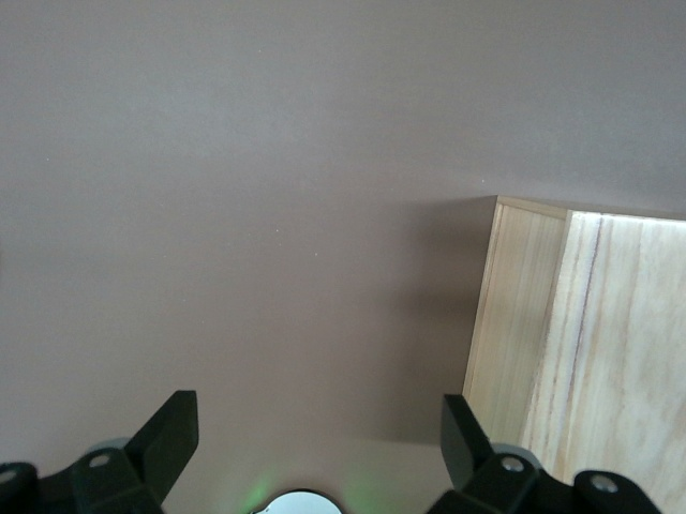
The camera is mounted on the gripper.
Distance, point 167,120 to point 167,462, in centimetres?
Around 55.9 cm.
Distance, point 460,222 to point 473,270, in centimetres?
Around 7.5 cm.
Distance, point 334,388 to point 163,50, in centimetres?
Around 55.0 cm.
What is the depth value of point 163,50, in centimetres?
Around 56.2 cm.
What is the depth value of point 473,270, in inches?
Around 24.1 in.
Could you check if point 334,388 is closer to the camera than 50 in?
Yes.
